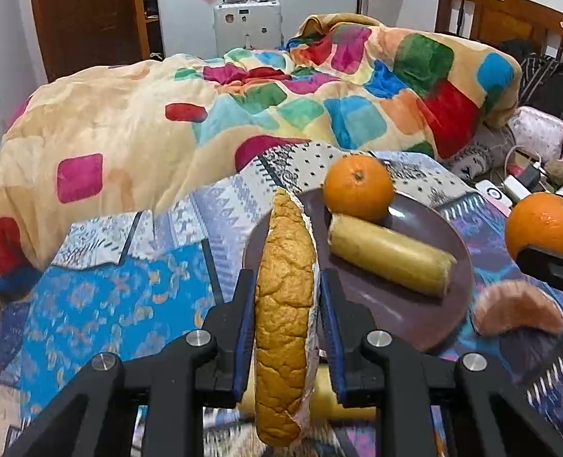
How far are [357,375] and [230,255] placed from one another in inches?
8.79

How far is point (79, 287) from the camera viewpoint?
25.7 cm

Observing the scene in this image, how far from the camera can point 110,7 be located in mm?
1648

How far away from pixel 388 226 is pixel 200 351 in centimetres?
25.2

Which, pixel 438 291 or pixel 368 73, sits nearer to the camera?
pixel 438 291

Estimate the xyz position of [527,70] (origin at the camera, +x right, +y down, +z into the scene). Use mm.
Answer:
(871, -533, 758)

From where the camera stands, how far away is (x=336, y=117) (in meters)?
0.553

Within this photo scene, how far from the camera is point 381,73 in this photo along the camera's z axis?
68.5cm

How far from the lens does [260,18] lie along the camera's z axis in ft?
4.451

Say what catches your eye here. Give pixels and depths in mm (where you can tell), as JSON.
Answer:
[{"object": "wooden headboard", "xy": [562, 37]}, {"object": "brown plate", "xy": [403, 314], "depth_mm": 224}, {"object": "pomelo wedge", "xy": [284, 330], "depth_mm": 102}, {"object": "yellow cylinder fruit", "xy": [390, 253], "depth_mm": 231}, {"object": "colourful quilt", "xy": [238, 109], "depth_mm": 521}]

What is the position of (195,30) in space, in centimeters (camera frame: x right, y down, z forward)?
(-53.3, -117.7, 158.6)

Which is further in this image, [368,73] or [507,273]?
[368,73]

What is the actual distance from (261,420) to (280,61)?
100.9 cm

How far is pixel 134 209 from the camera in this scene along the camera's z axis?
42.2 centimetres

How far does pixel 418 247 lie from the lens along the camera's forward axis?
0.227 metres

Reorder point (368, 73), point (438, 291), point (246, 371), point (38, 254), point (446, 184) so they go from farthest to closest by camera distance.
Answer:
point (368, 73) → point (38, 254) → point (446, 184) → point (438, 291) → point (246, 371)

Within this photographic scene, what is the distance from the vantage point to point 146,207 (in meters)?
0.427

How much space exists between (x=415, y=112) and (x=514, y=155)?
0.454 m
